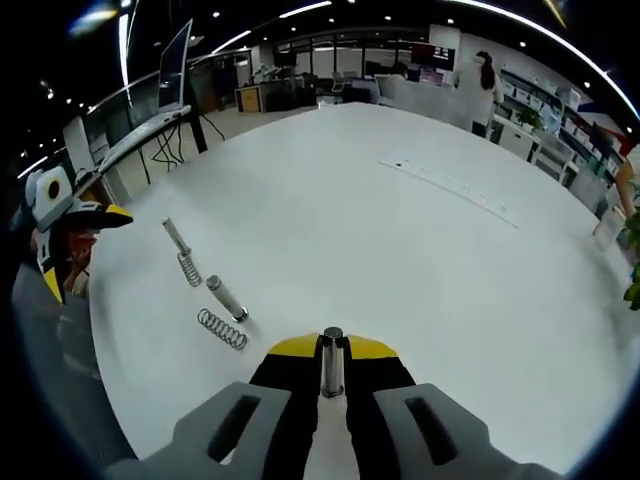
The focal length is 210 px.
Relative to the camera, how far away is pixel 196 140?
21.84 inches

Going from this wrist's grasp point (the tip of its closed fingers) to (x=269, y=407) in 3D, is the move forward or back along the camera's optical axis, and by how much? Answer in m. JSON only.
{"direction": "back", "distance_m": 0.078}

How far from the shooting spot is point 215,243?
0.793ft

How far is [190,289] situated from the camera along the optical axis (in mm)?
194

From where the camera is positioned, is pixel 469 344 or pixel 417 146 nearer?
pixel 469 344

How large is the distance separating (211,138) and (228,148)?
3244 mm

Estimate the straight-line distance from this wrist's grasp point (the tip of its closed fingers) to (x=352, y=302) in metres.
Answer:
0.063

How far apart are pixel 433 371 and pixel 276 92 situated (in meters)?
5.276

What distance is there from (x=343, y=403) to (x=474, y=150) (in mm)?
692

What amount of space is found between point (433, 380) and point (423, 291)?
0.088 metres

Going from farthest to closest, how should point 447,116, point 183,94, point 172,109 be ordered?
point 447,116 → point 172,109 → point 183,94

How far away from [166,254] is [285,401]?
0.909ft

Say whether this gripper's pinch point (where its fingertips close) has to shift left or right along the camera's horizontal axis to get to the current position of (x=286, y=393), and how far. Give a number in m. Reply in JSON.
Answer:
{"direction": "left", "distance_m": 0.017}

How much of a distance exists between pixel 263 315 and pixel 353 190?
21.7 centimetres

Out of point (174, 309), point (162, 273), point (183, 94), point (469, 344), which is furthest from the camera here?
point (183, 94)

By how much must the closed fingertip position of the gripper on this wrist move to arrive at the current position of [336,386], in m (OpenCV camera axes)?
(0.002, 0.042, 0.003)

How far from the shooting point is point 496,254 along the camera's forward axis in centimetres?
21.4

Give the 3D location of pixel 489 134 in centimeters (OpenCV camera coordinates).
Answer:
(186.1, -125.6, 165.2)

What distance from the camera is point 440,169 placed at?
368mm

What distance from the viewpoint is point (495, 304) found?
0.168 meters

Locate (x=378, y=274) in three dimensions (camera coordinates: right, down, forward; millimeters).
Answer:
(51, 31, 205)

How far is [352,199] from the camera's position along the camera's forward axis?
0.961 ft

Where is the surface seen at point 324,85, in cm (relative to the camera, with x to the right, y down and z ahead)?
(-7.7, -401.5, 428.0)

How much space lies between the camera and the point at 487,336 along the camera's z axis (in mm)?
147

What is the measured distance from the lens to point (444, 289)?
0.188m

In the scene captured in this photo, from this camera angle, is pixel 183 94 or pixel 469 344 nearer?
pixel 469 344

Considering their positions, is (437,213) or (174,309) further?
(437,213)
